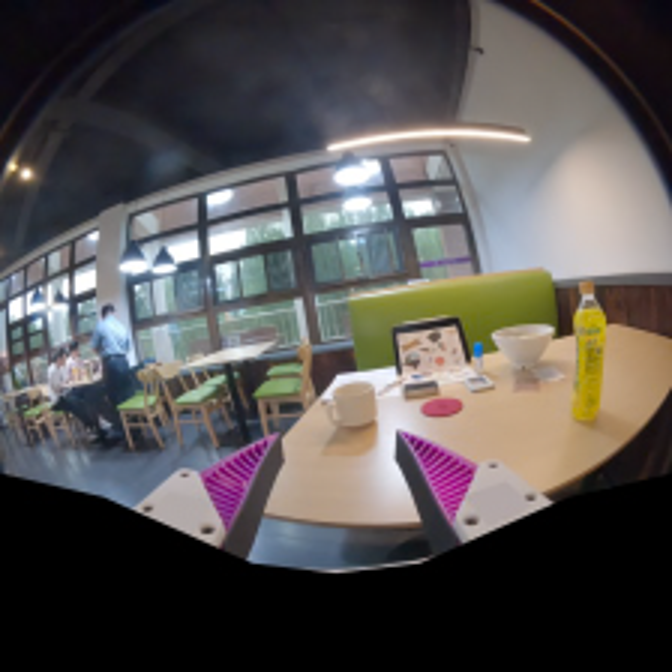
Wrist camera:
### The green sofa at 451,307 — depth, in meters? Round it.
1.34 m

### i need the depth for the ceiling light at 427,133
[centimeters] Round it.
101 cm

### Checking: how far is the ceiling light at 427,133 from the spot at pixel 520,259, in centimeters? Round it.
157 cm

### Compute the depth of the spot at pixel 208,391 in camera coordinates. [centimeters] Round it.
218 cm

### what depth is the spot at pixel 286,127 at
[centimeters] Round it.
218 cm

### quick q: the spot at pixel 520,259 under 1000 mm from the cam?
no

